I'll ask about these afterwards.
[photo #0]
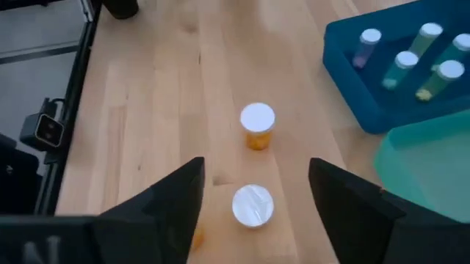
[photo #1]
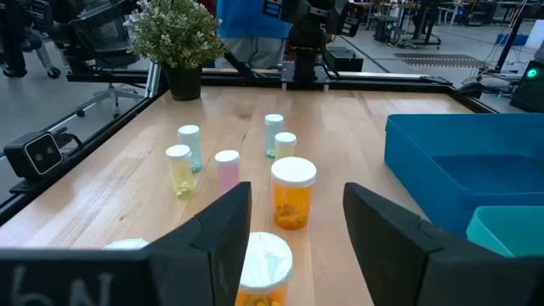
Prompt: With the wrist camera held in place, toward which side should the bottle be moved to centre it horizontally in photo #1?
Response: right

